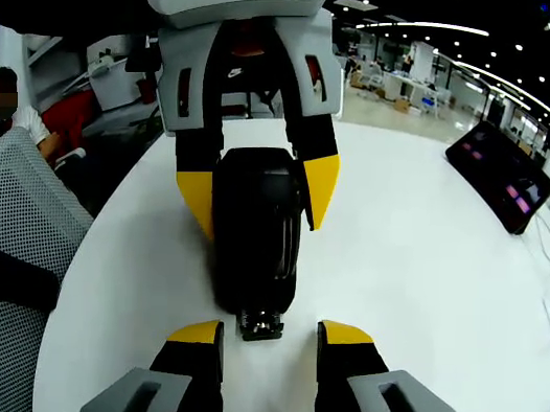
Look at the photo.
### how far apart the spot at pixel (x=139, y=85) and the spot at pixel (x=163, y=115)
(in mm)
Around 1144 millimeters

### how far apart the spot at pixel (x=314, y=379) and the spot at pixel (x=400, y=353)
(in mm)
Around 64 millimeters

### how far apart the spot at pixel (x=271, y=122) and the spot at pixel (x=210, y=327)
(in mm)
Around 408 millimeters

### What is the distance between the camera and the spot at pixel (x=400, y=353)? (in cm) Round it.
Around 11 centimeters

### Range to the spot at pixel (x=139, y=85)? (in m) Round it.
Around 0.86 meters

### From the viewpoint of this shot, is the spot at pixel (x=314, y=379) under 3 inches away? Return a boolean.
False

